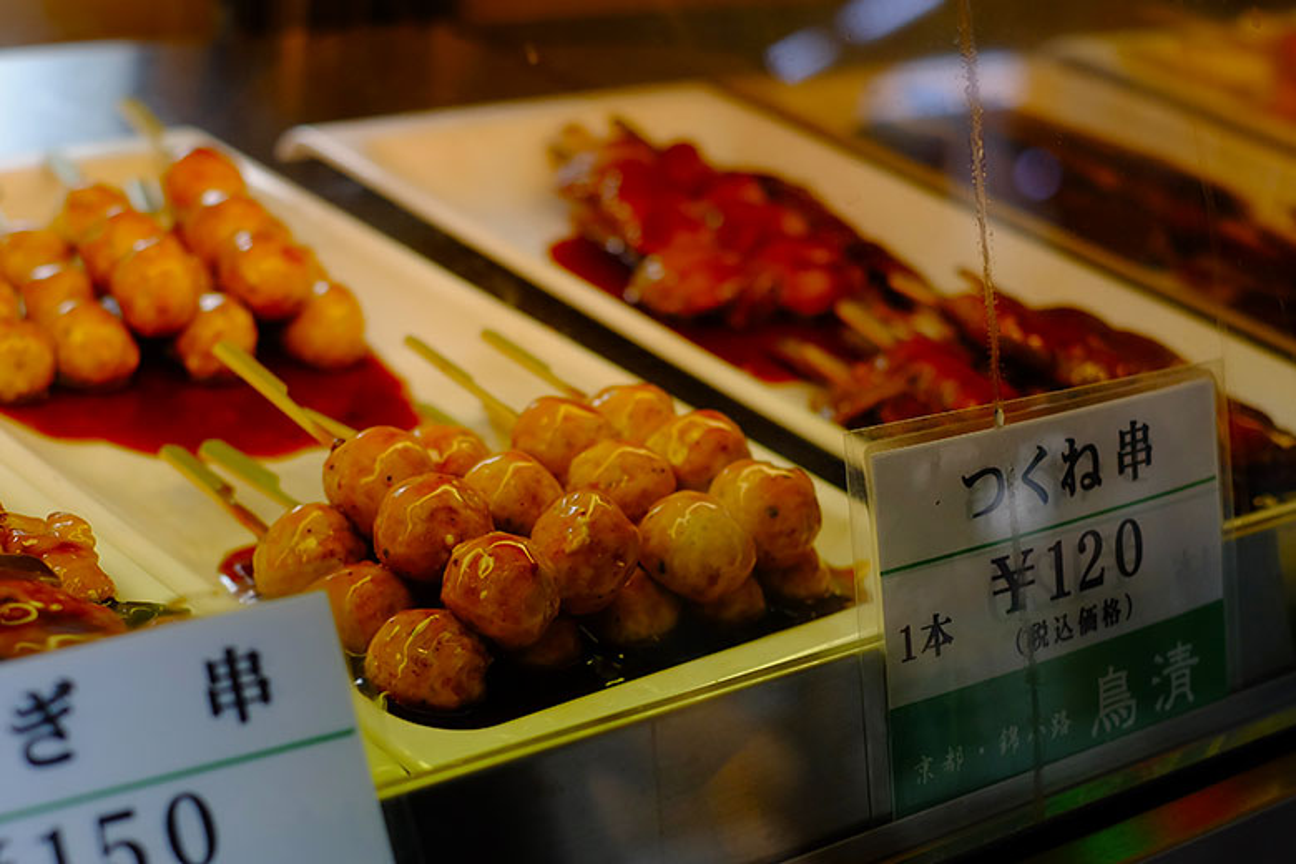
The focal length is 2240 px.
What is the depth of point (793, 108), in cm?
99.7
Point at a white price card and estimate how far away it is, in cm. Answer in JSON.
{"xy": [1047, 582], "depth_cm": 53.5}
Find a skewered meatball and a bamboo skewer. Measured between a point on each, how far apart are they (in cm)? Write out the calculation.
Skewered meatball: at (427, 660), depth ≈ 51.1 cm
Bamboo skewer: at (529, 363), depth ≈ 68.1 cm
Offset in the image plane ≈ 7.4 cm
Depth offset = 68.1 − 51.1 = 17.0 cm
Distance = √(offset in the image plane² + depth offset²) = √(7.4² + 17.0²) = 18.5 cm
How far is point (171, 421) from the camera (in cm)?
68.9
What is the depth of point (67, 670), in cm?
42.4
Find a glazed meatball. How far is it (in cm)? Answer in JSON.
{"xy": [585, 549], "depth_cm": 52.8}
